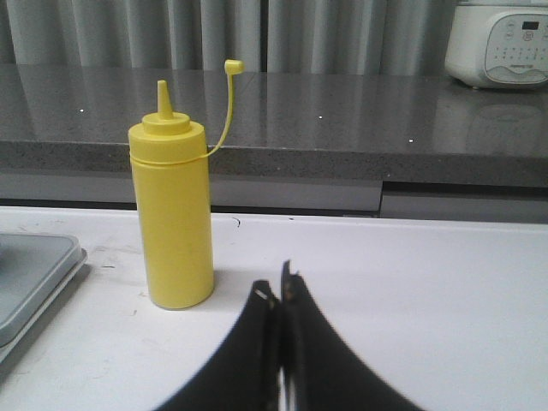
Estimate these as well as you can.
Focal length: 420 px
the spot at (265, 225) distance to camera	538mm
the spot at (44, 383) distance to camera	312mm
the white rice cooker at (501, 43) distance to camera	766mm
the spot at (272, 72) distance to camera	1062mm
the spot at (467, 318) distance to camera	386mm
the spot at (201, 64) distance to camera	1128mm
